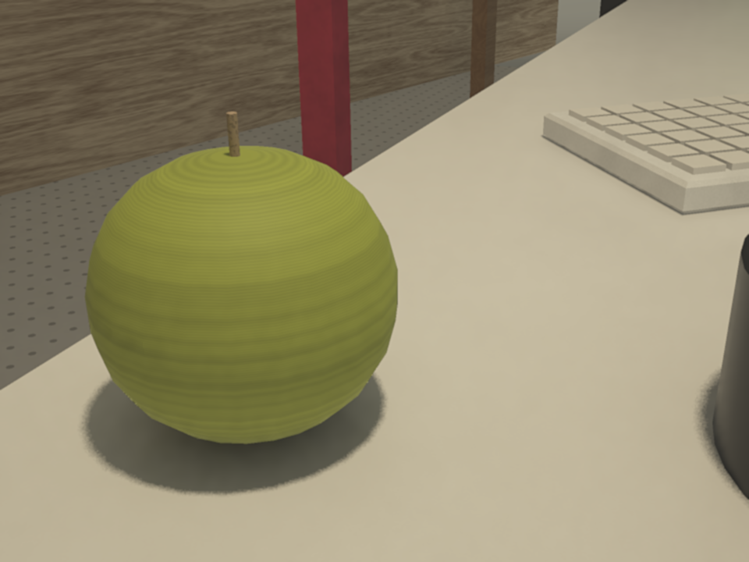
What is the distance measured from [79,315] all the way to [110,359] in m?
1.886

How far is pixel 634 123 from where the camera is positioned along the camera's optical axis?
45.2 centimetres

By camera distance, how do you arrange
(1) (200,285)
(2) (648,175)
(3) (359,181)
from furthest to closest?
(3) (359,181), (2) (648,175), (1) (200,285)

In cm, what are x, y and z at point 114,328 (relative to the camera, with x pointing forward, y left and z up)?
(19.9, 5.8, -1.0)

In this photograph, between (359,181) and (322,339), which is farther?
(359,181)

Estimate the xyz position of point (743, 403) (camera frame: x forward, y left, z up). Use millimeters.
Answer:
(205, -84, -28)

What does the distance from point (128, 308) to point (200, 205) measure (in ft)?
0.090

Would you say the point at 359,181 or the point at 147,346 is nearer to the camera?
the point at 147,346

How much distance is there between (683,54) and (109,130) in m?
2.565

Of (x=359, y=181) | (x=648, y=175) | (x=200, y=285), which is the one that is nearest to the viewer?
(x=200, y=285)

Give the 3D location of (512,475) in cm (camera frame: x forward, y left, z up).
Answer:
(21.5, -3.3, -4.6)

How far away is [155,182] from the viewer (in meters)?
0.207

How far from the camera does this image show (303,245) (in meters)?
0.195

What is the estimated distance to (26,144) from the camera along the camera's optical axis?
2781 mm

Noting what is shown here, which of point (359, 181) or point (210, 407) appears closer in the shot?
point (210, 407)

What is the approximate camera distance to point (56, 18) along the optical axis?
9.012ft

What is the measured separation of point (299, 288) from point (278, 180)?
2.7 cm

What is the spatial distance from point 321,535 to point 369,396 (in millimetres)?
58

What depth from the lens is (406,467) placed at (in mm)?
218

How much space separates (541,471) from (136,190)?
0.383 ft

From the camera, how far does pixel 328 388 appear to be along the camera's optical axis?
0.205 meters

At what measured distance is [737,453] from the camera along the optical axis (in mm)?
209

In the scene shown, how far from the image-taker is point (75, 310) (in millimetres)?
2020
